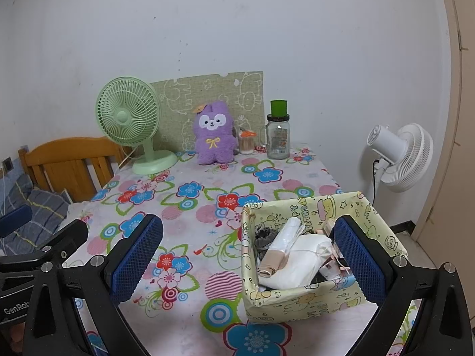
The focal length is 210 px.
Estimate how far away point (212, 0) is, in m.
0.58
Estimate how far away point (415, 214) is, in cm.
105.2
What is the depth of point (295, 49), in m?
0.67
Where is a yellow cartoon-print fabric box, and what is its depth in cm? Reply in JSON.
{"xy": [317, 299], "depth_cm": 17.6}
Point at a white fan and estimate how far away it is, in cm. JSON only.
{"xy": [405, 150], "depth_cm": 62.5}
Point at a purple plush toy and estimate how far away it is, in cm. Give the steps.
Location: (213, 125)
Edge pixels: (195, 134), (232, 130)
Size in pixels = sqrt((232 - 195)**2 + (134 - 130)**2) = 37 px
Actual size ~ 12.7 cm
Distance = focal length * actual size / size in pixels = 210 * 12.7 / 37 = 72.1 cm
